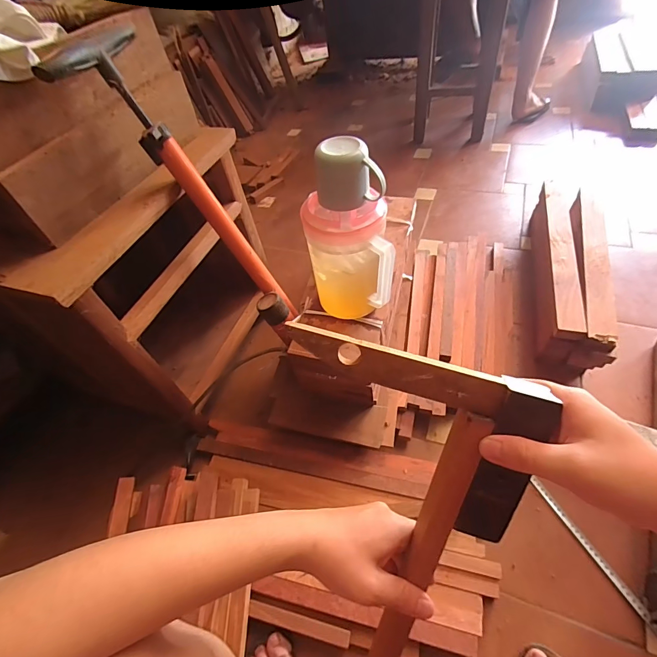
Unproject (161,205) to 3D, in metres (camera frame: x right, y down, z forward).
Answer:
(-0.272, -0.200, 0.596)

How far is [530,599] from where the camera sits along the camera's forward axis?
2.023 feet

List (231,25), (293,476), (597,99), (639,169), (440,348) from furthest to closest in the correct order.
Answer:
(231,25)
(597,99)
(639,169)
(440,348)
(293,476)

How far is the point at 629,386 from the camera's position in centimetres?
81.8

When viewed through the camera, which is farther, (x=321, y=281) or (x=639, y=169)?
(x=639, y=169)

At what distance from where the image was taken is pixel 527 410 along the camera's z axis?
26.3 cm

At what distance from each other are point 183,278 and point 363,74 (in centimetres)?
218.7

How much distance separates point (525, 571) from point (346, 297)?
573 mm

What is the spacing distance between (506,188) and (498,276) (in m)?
0.542

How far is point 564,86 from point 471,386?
89.07 inches

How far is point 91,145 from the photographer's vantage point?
540 mm

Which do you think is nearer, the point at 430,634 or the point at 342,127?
the point at 430,634

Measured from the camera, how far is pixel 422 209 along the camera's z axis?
134.3 cm

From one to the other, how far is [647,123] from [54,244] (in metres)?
2.038

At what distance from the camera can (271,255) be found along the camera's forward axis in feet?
3.951

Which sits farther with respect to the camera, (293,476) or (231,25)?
(231,25)

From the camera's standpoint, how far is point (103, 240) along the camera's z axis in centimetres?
52.8

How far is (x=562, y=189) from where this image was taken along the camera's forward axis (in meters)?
1.045

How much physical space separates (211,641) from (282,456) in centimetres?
46.5

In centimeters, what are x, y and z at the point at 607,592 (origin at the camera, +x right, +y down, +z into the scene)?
(46.0, 43.5, 60.2)

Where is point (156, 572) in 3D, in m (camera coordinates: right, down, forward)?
(-0.123, 0.174, 0.261)

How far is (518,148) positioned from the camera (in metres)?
1.612

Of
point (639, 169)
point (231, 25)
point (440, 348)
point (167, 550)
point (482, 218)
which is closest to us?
point (167, 550)
